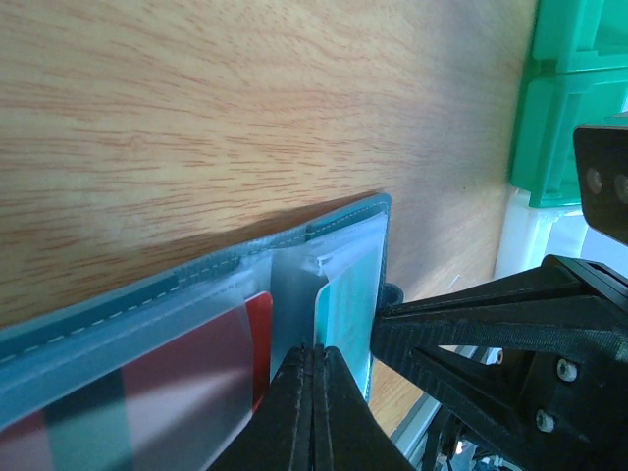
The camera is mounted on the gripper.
Question: How far are the red credit card at (256,329) and the teal credit card at (351,294) from each other? Measure in inches. Tell me briefly.
Answer: The distance is about 1.5in.

Question: depth of the green two-compartment bin at (574,98)
Measure in inches. Tell me briefly.
Answer: Around 12.4in.

Question: depth from camera for pixel (435,38)
Measure in inches. Tell me briefly.
Answer: I'd say 6.3in.

Question: What's the straight distance from the green two-compartment bin at (574,98) over to pixel (506,173)? Measure in inches. Tell me briefly.
Answer: It's about 3.2in.

Question: Depth estimate for the teal credit card at (351,294), please. Measure in inches. Tell me briefly.
Answer: I'd estimate 4.5in.

Question: Looking at this photo, what's the depth of the red credit card at (256,329)? Measure in inches. Tell me briefly.
Answer: Close to 3.4in.

